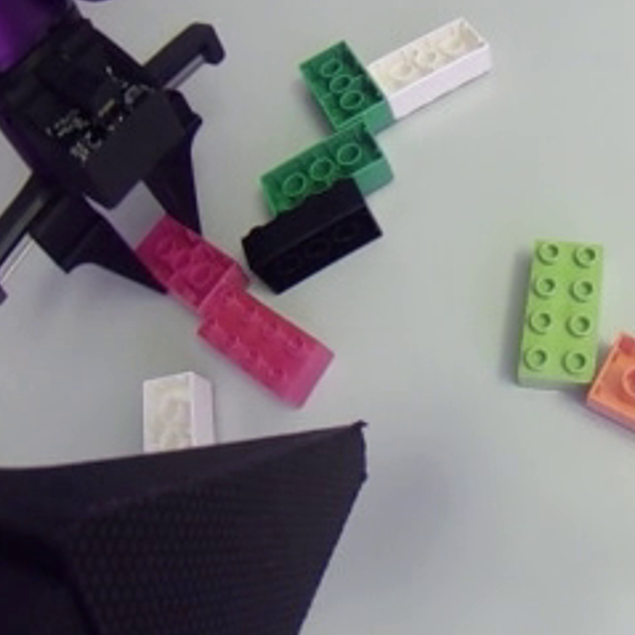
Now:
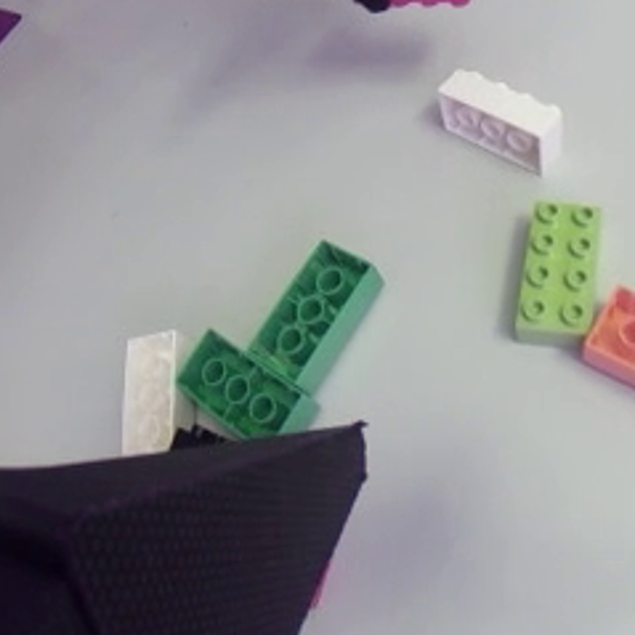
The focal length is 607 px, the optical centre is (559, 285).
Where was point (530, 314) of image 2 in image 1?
[532, 363]
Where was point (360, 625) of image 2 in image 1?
out of view
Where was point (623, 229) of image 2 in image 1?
[624, 268]
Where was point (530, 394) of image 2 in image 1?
[533, 438]
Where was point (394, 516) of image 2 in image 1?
[403, 559]
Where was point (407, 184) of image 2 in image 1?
[405, 216]
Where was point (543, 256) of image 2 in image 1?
[545, 301]
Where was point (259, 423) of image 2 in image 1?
hidden
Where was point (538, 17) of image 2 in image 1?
[536, 27]
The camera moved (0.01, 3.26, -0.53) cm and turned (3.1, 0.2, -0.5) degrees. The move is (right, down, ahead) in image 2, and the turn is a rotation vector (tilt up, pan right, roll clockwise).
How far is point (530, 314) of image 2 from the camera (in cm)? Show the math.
In image 1: (532, 363)
Lens distortion: small
Without the rotation = (532, 363) rotated by (-3.1, -0.2, 0.5) degrees = (529, 396)
Parallax in y = 396 − 314 = 82 px
Pixels from centre = 396 − 285 = 111 px
Depth = (focal length × move down − pixels from centre × move ahead) ÷ parallax = (607 × 3.26 − 111 × (-0.53)) ÷ 82 = (1978.82 − (-58.83)) ÷ 82 = 2037.65 ÷ 82 = 24.8 cm
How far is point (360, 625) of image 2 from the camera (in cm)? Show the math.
In image 1: out of view, so can't triangulate
Estimated depth ≈ 20.9 cm
